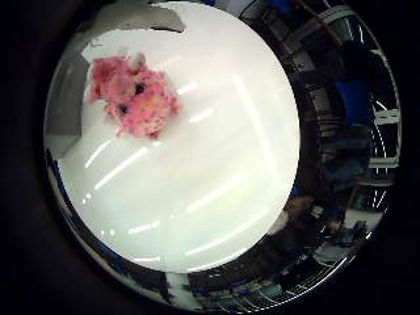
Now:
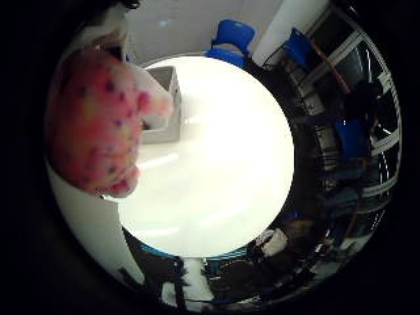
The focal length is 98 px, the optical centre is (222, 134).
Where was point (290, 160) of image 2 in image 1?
[293, 130]
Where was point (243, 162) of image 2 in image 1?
[179, 152]
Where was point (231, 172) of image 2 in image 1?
[156, 180]
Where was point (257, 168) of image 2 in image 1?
[221, 161]
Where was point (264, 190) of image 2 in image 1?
[244, 201]
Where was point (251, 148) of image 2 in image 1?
[196, 115]
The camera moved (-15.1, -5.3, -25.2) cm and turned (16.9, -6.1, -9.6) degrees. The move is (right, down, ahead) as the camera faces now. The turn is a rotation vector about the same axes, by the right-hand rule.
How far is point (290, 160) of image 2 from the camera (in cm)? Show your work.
Same point in image 1: (293, 130)
Lens distortion: too large to triangulate
Depth ≈ 45.6 cm
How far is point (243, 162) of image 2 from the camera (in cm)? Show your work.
Same point in image 1: (179, 152)
Lens distortion: small
Corrected for the turn = (179, 152) rotated by (-16.9, 6.1, 9.6) degrees = (183, 176)
Disparity in x = 183 − 243 = -60 px
Pixels from centre = 183 − 222 = -39 px
Depth = (focal length × move right − pixels from centre × move ahead) / disparity = (98 × (-15.1) − (-39) × (-25.2)) / (-60) = (-1479.8 − 982.8) / (-60) = -2462.6 / (-60) = 41.0 cm
